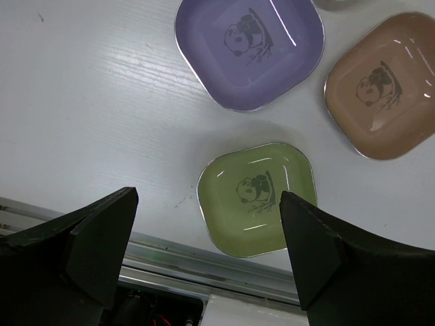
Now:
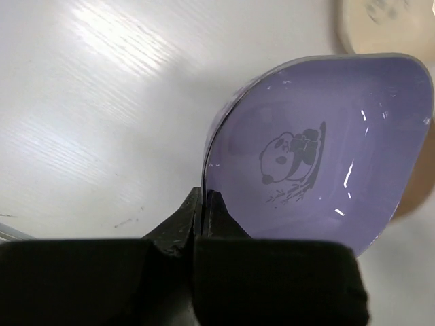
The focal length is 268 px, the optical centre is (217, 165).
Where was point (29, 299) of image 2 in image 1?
on the gripper
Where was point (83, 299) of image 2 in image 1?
on the gripper
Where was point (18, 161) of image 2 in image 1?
[95, 172]
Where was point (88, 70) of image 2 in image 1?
[122, 90]
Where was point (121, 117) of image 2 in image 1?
[154, 117]
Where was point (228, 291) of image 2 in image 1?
on the gripper
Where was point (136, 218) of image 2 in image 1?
[189, 195]
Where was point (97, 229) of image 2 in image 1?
[162, 212]
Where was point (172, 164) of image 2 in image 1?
[203, 143]
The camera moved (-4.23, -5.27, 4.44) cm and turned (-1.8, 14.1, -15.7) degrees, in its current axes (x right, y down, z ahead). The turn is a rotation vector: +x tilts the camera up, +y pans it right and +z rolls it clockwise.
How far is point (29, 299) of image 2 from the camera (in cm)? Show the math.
Match in image 1: it moves with the camera, so can't triangulate
Depth by eye ≈ 3.0 cm
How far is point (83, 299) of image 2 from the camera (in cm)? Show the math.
Match in image 1: it moves with the camera, so can't triangulate
Depth by eye ≈ 2.9 cm
